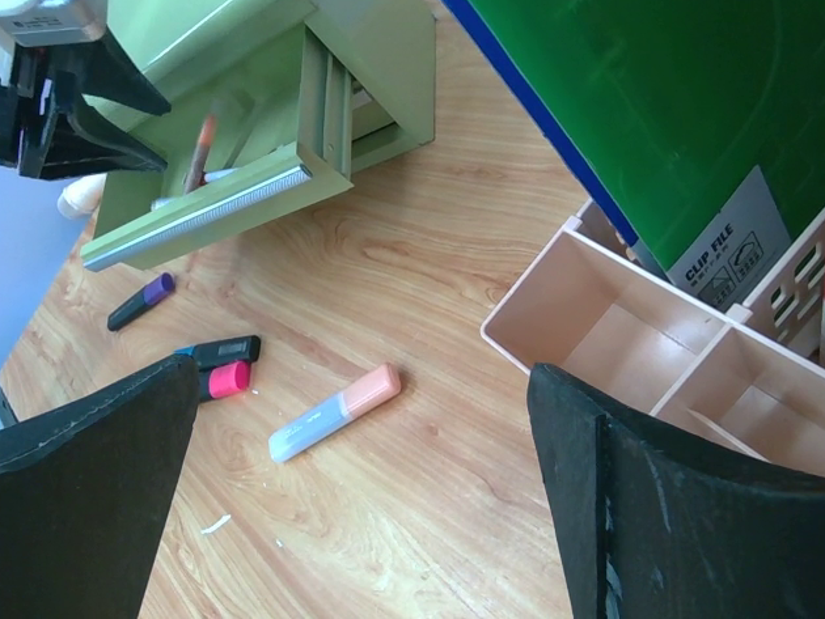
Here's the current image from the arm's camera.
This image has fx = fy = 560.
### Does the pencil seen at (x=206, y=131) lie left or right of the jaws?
left

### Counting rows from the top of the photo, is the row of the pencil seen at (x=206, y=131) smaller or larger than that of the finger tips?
smaller

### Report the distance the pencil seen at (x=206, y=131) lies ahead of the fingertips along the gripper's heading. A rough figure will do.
325 mm

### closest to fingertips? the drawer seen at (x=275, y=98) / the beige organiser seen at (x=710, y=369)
the beige organiser

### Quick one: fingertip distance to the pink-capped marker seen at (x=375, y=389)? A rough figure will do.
230 mm

